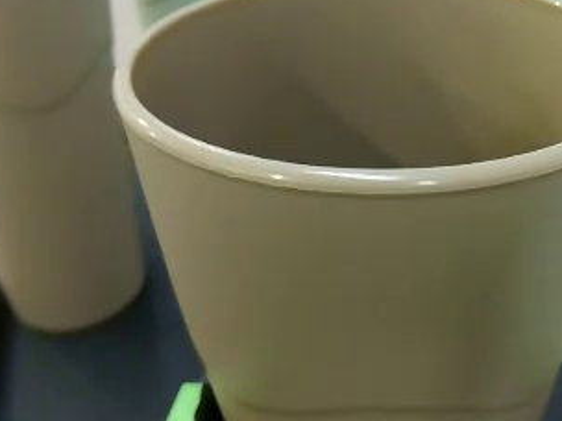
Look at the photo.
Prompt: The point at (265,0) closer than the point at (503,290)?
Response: No.

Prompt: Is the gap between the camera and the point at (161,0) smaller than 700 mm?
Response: Yes.

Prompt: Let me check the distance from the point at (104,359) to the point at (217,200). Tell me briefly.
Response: Estimated: 213 mm.

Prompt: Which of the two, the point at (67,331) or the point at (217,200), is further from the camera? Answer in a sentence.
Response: The point at (67,331) lies farther out.

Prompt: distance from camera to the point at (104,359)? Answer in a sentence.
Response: That's 267 mm.

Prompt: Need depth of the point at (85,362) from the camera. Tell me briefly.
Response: Roughly 266 mm.

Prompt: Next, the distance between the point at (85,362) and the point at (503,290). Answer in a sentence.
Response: I get 223 mm.

